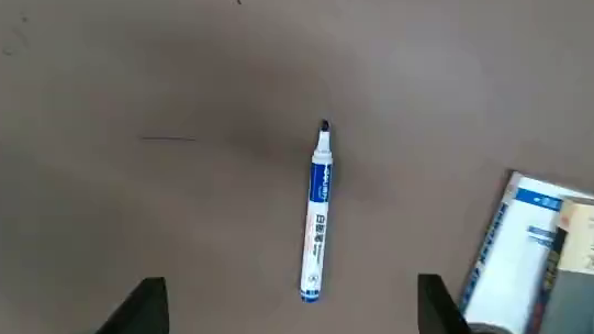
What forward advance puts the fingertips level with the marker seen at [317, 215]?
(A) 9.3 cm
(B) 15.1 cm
(B) 15.1 cm
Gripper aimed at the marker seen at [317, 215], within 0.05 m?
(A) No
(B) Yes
(B) Yes
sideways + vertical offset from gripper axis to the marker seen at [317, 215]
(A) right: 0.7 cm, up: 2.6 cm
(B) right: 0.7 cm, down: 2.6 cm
(B) right: 0.7 cm, down: 2.6 cm
